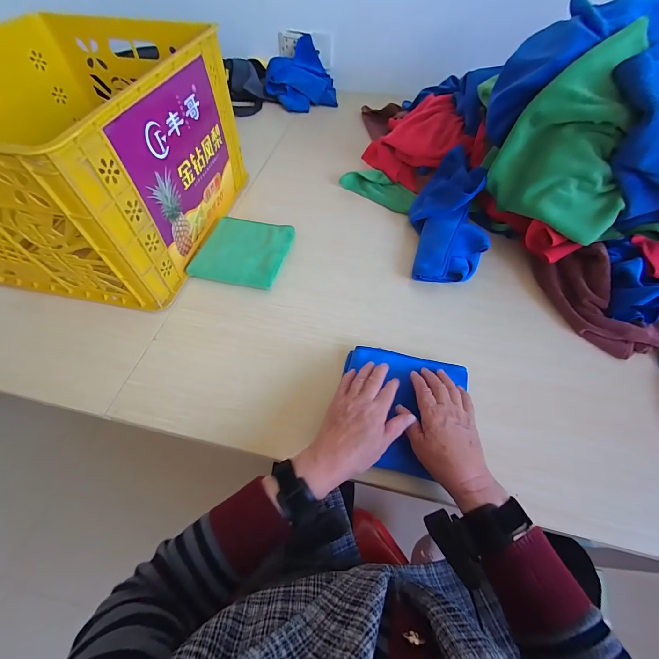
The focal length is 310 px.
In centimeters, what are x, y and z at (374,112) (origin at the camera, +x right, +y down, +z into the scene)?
(14.4, -69.5, 99.5)

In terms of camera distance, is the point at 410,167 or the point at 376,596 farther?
the point at 410,167

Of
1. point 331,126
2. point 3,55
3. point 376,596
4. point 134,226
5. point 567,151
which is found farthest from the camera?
point 331,126

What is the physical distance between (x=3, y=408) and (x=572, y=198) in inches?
92.44

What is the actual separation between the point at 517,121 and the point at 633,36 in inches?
6.59

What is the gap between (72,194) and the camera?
379 millimetres

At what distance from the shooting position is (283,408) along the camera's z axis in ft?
1.726

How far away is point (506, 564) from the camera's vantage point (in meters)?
0.291

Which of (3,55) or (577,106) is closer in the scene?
(577,106)

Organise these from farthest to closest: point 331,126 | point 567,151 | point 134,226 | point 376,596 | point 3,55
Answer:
1. point 331,126
2. point 3,55
3. point 567,151
4. point 134,226
5. point 376,596

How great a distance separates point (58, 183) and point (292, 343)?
38.0cm

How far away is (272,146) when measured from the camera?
91.4cm

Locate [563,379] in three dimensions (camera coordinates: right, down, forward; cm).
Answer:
(36.6, 7.9, 48.7)

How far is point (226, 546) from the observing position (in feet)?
1.019

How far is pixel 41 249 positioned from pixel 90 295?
0.378 feet

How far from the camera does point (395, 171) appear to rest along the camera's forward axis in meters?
0.788

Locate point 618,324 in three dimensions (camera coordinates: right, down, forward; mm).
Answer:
(483, -9, 520)

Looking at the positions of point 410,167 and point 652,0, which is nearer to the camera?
point 652,0

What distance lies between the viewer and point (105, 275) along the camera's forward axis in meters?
0.541

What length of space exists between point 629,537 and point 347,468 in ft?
1.204

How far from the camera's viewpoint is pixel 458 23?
1036 mm

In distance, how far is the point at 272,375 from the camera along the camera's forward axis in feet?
1.803

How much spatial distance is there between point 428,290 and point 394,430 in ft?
1.070
